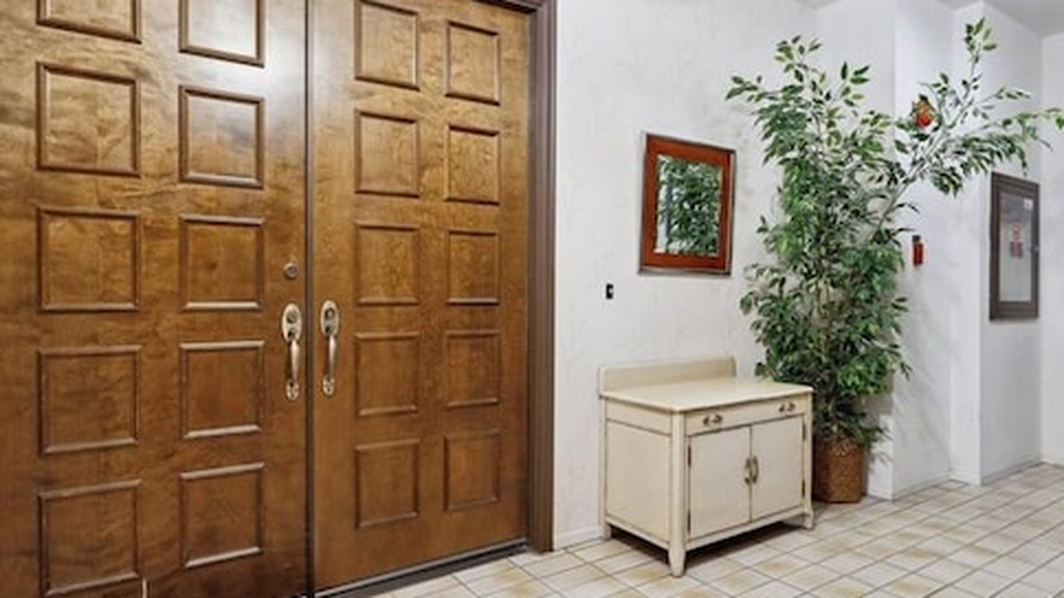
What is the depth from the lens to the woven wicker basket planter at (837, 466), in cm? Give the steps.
Edge pixels: (840, 437), (840, 504)
True span across the line of sight ~ 34.9 cm
Apparent span = 504 - 437 = 67 px
Focal length ~ 640 px
Depth = focal length * true span / apparent span = 640 * 34.9 / 67 = 333.4 cm
